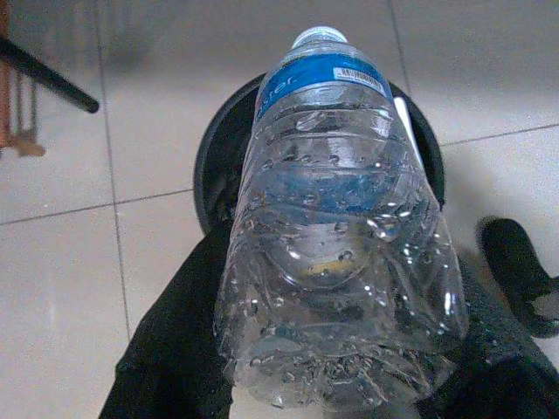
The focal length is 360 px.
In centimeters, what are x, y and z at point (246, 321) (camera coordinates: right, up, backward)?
(-0.6, -2.1, -6.5)

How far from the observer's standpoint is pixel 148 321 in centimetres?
6.3

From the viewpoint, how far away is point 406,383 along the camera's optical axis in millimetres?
66

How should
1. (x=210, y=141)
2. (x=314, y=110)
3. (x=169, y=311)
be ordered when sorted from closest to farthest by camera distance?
(x=169, y=311), (x=314, y=110), (x=210, y=141)

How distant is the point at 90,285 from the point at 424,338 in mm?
690

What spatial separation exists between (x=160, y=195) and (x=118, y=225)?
9.4 cm

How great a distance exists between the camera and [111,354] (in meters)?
0.63

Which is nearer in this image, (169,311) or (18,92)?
(169,311)

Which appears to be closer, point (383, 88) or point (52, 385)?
point (383, 88)

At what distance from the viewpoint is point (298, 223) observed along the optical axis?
2.95 inches

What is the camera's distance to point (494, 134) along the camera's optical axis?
1.960 ft

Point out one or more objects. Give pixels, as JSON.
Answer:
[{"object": "clear plastic water bottle", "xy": [336, 228]}]

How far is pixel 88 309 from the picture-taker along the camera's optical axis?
631 mm

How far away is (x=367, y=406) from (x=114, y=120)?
685 millimetres

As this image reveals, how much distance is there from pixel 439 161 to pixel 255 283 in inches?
12.89

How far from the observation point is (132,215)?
0.63 m

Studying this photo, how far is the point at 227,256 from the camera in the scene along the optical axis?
76 millimetres

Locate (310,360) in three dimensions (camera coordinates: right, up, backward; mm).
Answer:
(5, -29, -67)
